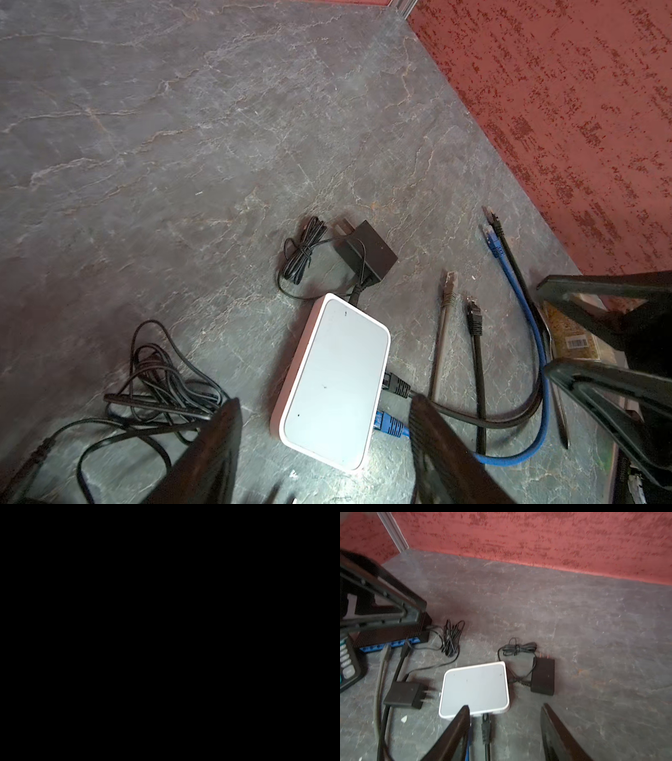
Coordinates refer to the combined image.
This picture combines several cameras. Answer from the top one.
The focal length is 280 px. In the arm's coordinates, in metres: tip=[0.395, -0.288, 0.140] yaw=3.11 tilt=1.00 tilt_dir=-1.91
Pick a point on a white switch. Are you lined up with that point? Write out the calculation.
White switch: pixel (337, 379)
Where the gripper would land if lowered vertically: (243, 409)
Offset right in the picture ~ 0.061 m
Offset up in the picture ~ 0.018 m
Picture right, in the arm's axes = (cos(yaw), sin(yaw)) = (cos(3.11), sin(3.11)) = (-1.000, 0.032)
Picture up, in the arm's axes = (-sin(yaw), cos(yaw)) = (-0.032, -1.000)
Move = offset right * picture right + offset up * picture up = 0.061 * (-1.000, 0.032) + 0.018 * (-0.032, -1.000) = (-0.062, -0.016) m
Target = tip + move = (0.395, -0.288) + (-0.062, -0.016) = (0.333, -0.304) m
Length of the move = sqrt((-0.062)**2 + (-0.016)**2) = 0.064 m
Lined up (within 0.02 m)? 0.064 >= 0.02, so no
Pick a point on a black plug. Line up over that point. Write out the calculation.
Black plug: pixel (398, 386)
Where the gripper would land if lowered vertically: (243, 409)
Offset right in the picture ~ 0.137 m
Offset up in the picture ~ 0.015 m
Picture right, in the arm's axes = (cos(yaw), sin(yaw)) = (cos(3.11), sin(3.11)) = (-1.000, 0.032)
Picture up, in the arm's axes = (-sin(yaw), cos(yaw)) = (-0.032, -1.000)
Move = offset right * picture right + offset up * picture up = 0.137 * (-1.000, 0.032) + 0.015 * (-0.032, -1.000) = (-0.137, -0.011) m
Target = tip + move = (0.395, -0.288) + (-0.137, -0.011) = (0.258, -0.299) m
Length of the move = sqrt((-0.137)**2 + (-0.011)**2) = 0.137 m
Lined up before moving (within 0.02 m)? 0.137 >= 0.02, so no
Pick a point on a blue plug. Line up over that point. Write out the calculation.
Blue plug: pixel (389, 424)
Where the gripper would land if lowered vertically: (243, 409)
Offset right in the picture ~ 0.113 m
Offset up in the picture ~ -0.012 m
Picture right, in the arm's axes = (cos(yaw), sin(yaw)) = (cos(3.11), sin(3.11)) = (-1.000, 0.032)
Picture up, in the arm's axes = (-sin(yaw), cos(yaw)) = (-0.032, -1.000)
Move = offset right * picture right + offset up * picture up = 0.113 * (-1.000, 0.032) + (-0.012) * (-0.032, -1.000) = (-0.113, 0.016) m
Target = tip + move = (0.395, -0.288) + (-0.113, 0.016) = (0.282, -0.272) m
Length of the move = sqrt((-0.113)**2 + 0.016**2) = 0.114 m
Lined up before moving (within 0.02 m)? 0.114 >= 0.02, so no
